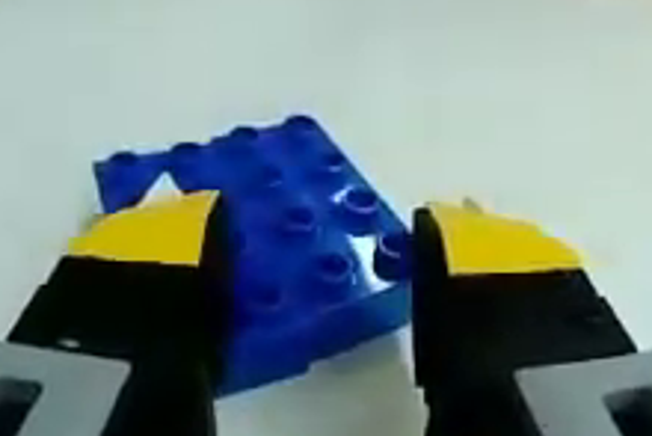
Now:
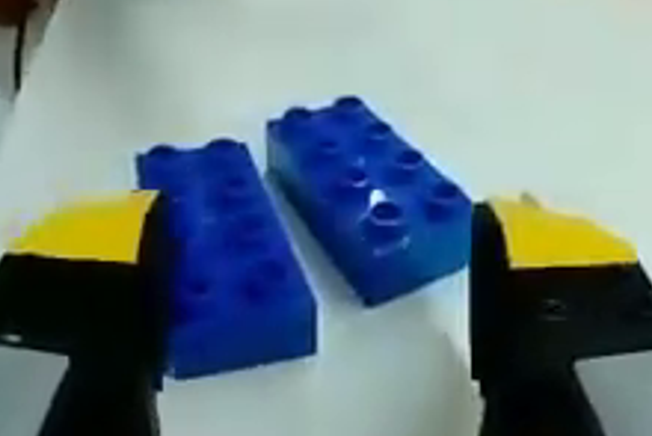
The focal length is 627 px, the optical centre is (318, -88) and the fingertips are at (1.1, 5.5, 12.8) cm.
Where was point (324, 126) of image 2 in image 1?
[271, 149]
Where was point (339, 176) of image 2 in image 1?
[280, 215]
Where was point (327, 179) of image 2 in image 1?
[268, 215]
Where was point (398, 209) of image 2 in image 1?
[345, 261]
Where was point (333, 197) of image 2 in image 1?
[272, 237]
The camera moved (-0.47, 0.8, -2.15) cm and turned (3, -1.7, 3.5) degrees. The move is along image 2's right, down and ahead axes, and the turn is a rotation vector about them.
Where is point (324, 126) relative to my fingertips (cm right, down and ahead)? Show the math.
In image 1: (271, 149)
Lens distortion: small
Corrected for the turn = (271, 149) rotated by (-3, 1.7, -3.5) degrees = (305, 189)
Shift in y = 189 − 126 = 63 px
Pixels from centre = 189 − (-88) = 277 px
Depth = (focal length × move down − pixels from centre × move ahead) ÷ shift = (627 × 0.8 − 277 × (-2.15)) ÷ 63 = (501.6 − (-595.55)) ÷ 63 = 1097.15 ÷ 63 = 17.4 cm
Right of the camera ≈ 0.2 cm
Down from the camera ≈ 6.2 cm
From the fingertips = (right, down, depth) − fingertips = (0.2, 6.2, 17.4) − (1.1, 5.5, 12.8) = (-0.9, 0.7, 4.6) cm
Is that point where the fingertips would close? no
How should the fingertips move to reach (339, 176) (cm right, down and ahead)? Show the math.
In image 1: (280, 215)
Lens distortion: too large to triangulate
Depth ≈ 14.9 cm
Right of the camera ≈ 0.5 cm
Down from the camera ≈ 6.7 cm
From the fingertips = (right, down, depth) − fingertips = (0.5, 6.7, 14.9) − (1.1, 5.5, 12.8) = (-0.6, 1.2, 2.1) cm
Is that point where the fingertips would close? no
